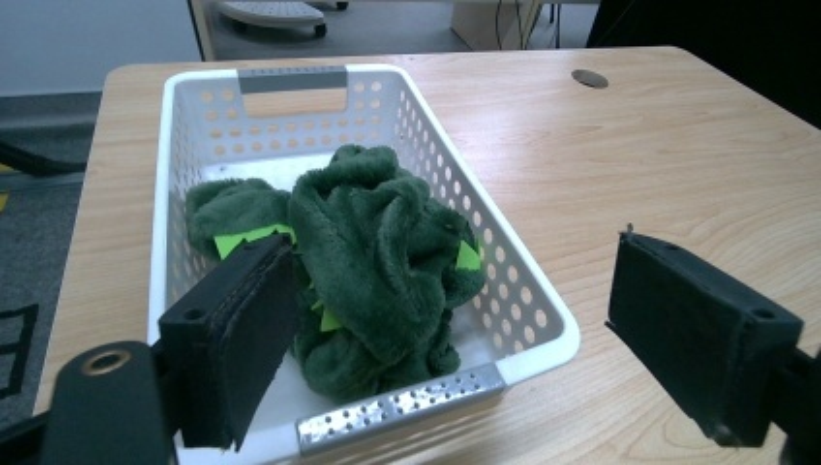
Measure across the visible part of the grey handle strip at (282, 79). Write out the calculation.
Actual size ≈ 7.7 cm
Opposite edges: (241, 82), (347, 75)
Apparent size = √((347 − 241)² + (82 − 75)²) = 106 px
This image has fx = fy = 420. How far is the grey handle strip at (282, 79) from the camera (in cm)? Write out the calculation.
Distance from the camera = focal length × actual size / apparent size = 420 × 7.7 / 106 = 30.5 cm
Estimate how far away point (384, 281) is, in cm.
17.5
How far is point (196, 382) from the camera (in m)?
0.064
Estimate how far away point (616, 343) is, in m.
0.274
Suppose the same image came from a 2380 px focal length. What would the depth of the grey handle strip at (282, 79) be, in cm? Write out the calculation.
Distance from the camera = focal length × actual size / apparent size = 2380 × 7.7 / 106 = 172.9 cm
